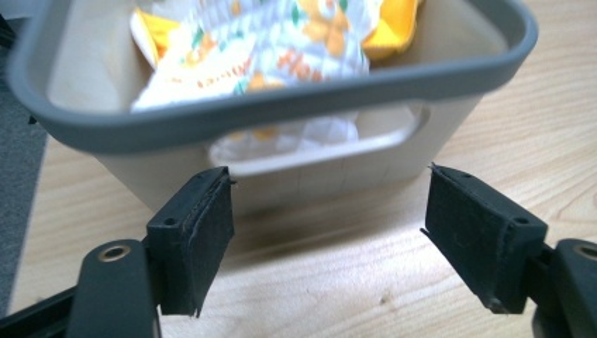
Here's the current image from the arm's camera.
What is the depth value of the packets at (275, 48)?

about 12.2 centimetres

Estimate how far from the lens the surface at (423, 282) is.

about 15.1 centimetres

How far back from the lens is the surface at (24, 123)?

about 97.4 centimetres

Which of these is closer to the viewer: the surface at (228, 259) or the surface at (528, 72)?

the surface at (228, 259)

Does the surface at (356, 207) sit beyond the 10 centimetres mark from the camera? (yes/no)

yes

